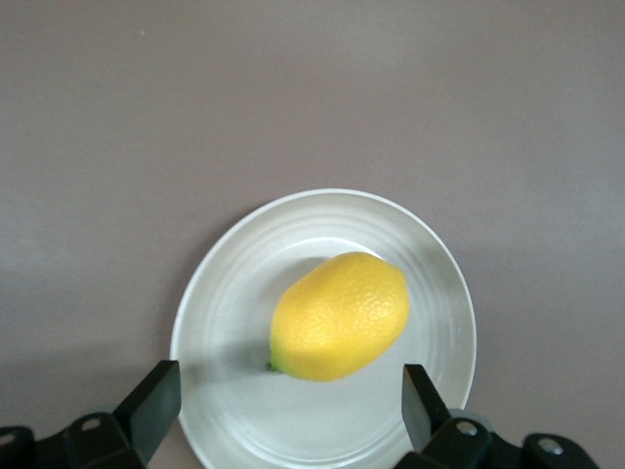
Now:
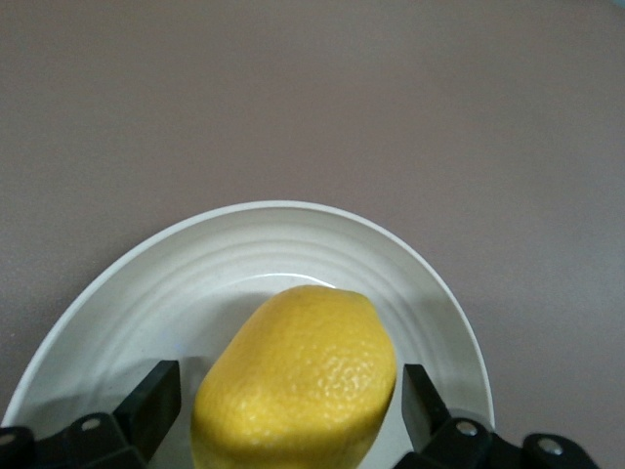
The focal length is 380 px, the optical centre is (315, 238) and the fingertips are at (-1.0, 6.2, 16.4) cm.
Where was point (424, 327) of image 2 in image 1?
[426, 271]
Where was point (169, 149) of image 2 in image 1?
[237, 153]
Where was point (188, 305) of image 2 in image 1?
[262, 263]
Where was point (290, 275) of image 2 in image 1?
[329, 238]
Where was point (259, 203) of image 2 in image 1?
[307, 192]
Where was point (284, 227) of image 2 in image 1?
[324, 205]
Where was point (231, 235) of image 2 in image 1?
[288, 215]
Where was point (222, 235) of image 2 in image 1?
[282, 215]
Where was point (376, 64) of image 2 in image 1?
[388, 67]
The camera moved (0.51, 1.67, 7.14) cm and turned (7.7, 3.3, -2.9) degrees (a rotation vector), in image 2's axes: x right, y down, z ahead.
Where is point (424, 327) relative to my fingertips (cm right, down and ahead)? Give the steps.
In image 1: (426, 271)
Lens distortion: small
With the camera's turn undone = (426, 271) rotated by (-7.7, -3.3, 2.9) degrees = (402, 328)
Disparity in x = 402 - 424 = -22 px
Pixels from centre = 402 - 315 = 87 px
Depth = (focal length · move right - pixels from centre · move ahead) / disparity = (380 · 0.51 - 87 · 7.14) / (-22) = (193.8 - 621.18) / (-22) = -427.38 / (-22) = 19.4 cm
Right of the camera = (x - centre x) · depth / focal length = (424 - 315) · 19.4 / 380 = 5.6 cm
Down from the camera = (y - centre y) · depth / focal length = (327 - 238) · 19.4 / 380 = 4.5 cm
From the fingertips = (right, down, depth) - fingertips = (5.6, 4.5, 19.4) - (-1.0, 6.2, 16.4) = (6.6, -1.7, 3.0) cm
Between the fingers? no
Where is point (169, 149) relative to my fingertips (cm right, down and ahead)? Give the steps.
In image 1: (237, 153)
Lens distortion: small
With the camera's turn undone = (237, 153) rotated by (-7.7, -3.3, 2.9) degrees = (219, 200)
Disparity in y = 200 - 149 = 51 px
Pixels from centre = 200 - 238 = -38 px
Depth = (focal length · move down - pixels from centre · move ahead) / disparity = (380 · 1.67 - (-38) · 7.14) / 51 = (634.6 - (-271.32)) / 51 = 905.92 / 51 = 17.8 cm
Right of the camera = (x - centre x) · depth / focal length = (169 - 315) · 17.8 / 380 = -6.8 cm
Down from the camera = (y - centre y) · depth / focal length = (149 - 238) · 17.8 / 380 = -4.2 cm
From the fingertips = (right, down, depth) - fingertips = (-6.8, -4.2, 17.8) - (-1.0, 6.2, 16.4) = (-5.8, -10.4, 1.4) cm
Between the fingers? no
